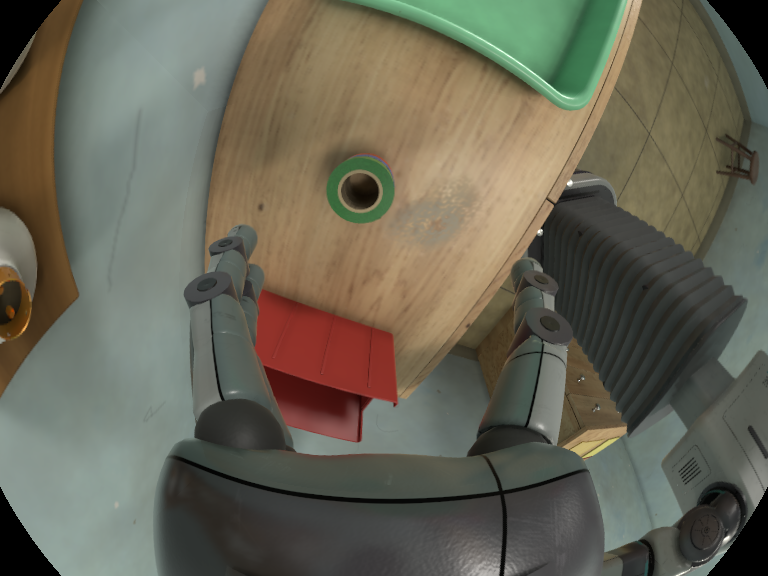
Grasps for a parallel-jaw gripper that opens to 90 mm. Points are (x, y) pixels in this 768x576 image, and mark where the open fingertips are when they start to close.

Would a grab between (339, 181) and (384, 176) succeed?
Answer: No

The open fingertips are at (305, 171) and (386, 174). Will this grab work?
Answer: No

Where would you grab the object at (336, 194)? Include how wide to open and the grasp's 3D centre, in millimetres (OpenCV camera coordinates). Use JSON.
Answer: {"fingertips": [[325, 169], [400, 200]], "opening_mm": 83, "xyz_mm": [-21, -104, 247]}

